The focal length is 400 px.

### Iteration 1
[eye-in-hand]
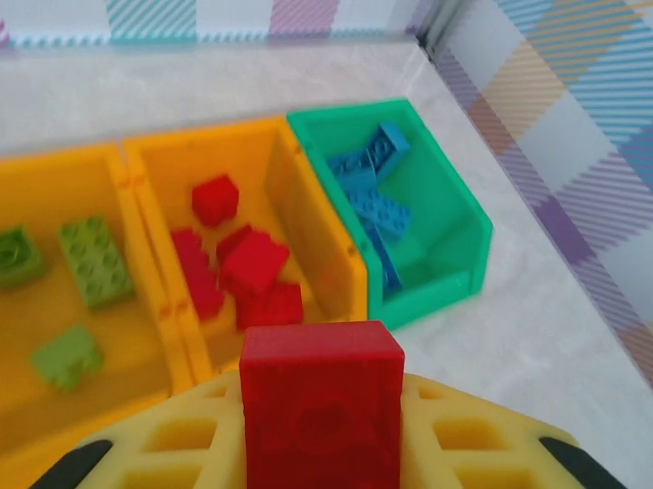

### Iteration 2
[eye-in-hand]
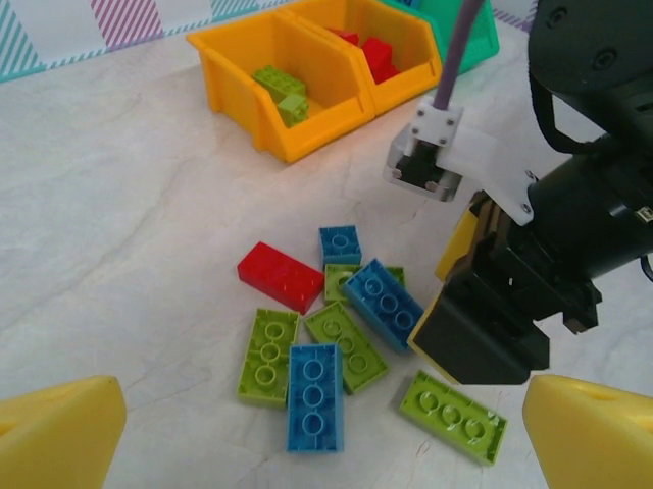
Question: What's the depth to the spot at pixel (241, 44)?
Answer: 0.460 m

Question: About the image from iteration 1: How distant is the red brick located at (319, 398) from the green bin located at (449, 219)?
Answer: 0.301 m

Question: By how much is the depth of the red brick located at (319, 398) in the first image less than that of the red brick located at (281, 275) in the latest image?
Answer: 0.246 m

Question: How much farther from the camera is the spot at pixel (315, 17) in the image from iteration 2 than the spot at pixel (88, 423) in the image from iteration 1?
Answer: 0.295 m

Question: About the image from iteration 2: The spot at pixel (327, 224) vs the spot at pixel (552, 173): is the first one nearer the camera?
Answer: No

